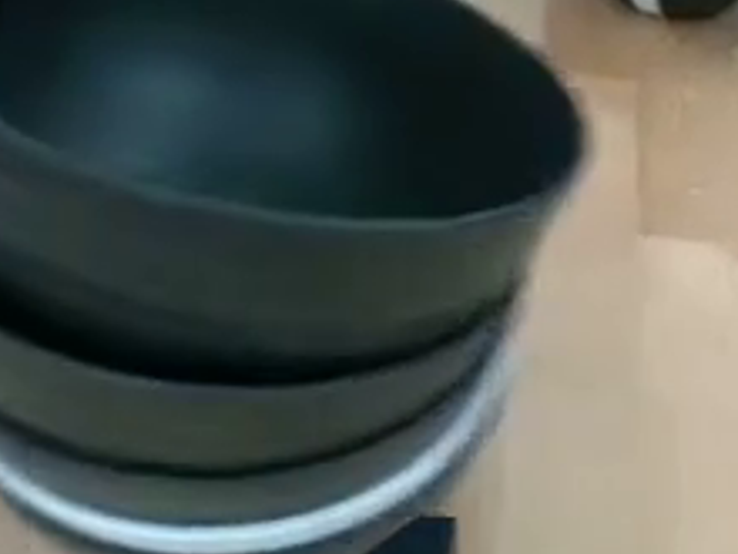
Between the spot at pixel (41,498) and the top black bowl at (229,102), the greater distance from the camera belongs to the top black bowl at (229,102).
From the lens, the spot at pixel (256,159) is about 305 millimetres away.
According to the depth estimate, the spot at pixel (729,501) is 352 millimetres from the camera.
